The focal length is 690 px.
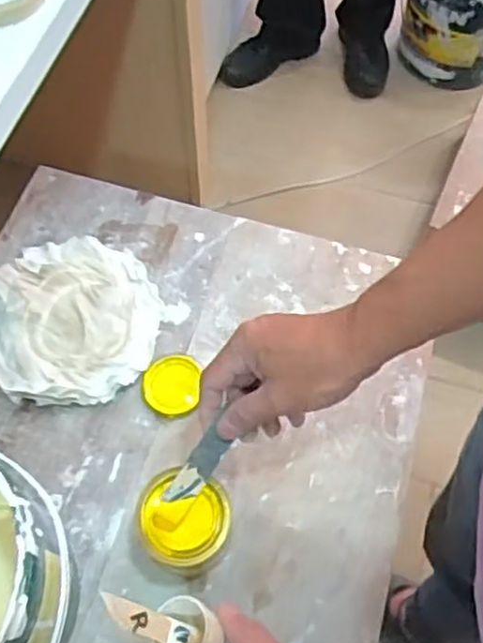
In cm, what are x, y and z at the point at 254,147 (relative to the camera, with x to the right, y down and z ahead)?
(3.1, -40.7, 158.9)

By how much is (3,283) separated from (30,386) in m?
0.11

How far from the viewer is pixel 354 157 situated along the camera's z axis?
1.61 m

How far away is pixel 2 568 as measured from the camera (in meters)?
0.61

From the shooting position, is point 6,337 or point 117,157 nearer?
point 6,337

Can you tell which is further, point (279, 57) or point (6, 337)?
point (279, 57)

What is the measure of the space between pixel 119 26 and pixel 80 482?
0.77 meters

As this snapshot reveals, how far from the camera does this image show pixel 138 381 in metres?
0.68

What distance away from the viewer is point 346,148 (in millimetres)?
1628

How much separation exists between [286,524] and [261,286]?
23.7 cm

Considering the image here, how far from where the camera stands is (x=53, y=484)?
638mm

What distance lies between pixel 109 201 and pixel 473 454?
0.45m

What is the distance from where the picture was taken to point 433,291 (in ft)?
1.42

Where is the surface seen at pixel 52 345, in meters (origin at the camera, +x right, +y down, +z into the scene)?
(-0.185, 0.023, 0.680)

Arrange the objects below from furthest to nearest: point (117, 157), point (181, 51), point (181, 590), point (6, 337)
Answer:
point (117, 157), point (181, 51), point (6, 337), point (181, 590)

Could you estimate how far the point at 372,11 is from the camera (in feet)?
5.22

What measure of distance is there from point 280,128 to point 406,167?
0.31m

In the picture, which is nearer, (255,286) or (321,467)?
(321,467)

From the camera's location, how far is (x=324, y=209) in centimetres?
160.1

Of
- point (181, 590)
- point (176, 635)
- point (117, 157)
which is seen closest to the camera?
point (176, 635)

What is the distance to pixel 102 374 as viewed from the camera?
667 mm

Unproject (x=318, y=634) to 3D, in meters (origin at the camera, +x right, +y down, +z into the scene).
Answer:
(0.062, 0.253, 0.593)

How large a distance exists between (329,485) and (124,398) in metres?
0.21
